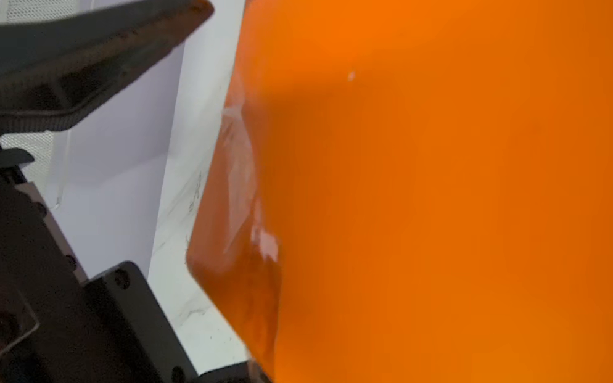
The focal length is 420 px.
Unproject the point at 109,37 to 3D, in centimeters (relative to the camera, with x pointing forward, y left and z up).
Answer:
(9.8, 4.5, 3.3)

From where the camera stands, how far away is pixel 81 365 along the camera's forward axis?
131mm

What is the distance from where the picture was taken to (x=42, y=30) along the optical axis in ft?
0.32

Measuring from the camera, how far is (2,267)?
0.11 m

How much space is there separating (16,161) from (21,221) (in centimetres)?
2.0

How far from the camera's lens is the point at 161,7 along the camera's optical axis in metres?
0.10

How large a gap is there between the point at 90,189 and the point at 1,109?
523 mm

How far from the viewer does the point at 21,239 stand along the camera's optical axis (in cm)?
13.3

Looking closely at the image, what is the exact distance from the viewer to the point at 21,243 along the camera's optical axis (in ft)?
0.43

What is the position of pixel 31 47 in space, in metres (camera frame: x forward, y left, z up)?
(0.097, 0.061, 0.030)

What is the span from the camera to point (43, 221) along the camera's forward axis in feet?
0.47

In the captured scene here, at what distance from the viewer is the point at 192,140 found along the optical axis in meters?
0.48

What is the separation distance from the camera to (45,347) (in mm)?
124

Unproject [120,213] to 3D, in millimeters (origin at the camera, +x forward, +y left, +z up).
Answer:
(609, 265, -30)

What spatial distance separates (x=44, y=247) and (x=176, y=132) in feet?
1.46
